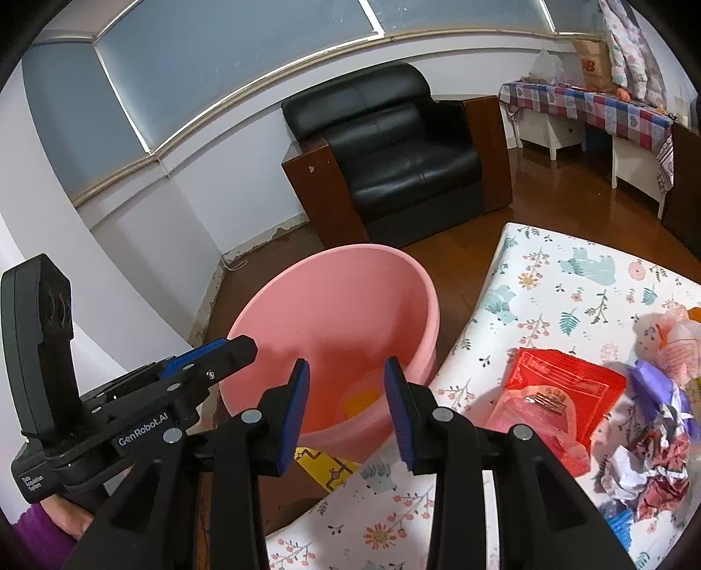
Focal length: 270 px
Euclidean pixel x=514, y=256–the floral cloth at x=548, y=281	4.5 centimeters
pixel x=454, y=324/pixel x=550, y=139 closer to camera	pixel x=454, y=324
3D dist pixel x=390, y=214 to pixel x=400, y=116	61.4 centimeters
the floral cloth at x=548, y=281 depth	20.5 centimeters
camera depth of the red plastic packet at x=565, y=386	13.3 centimeters
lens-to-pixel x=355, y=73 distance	110.3 centimeters
